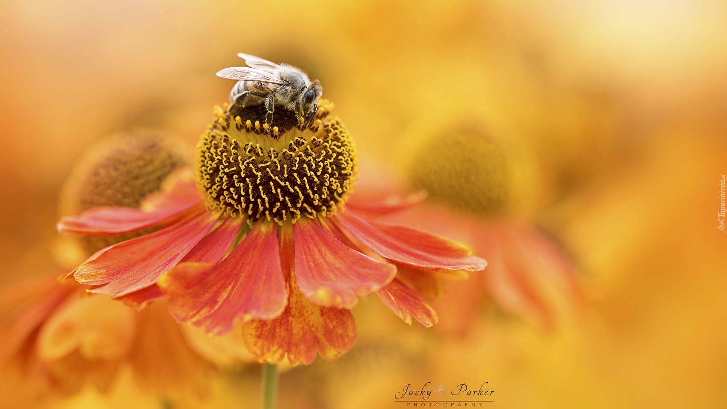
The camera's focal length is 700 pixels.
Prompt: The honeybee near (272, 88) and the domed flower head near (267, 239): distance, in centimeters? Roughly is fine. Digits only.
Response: 2

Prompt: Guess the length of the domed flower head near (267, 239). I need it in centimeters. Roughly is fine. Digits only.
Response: 5

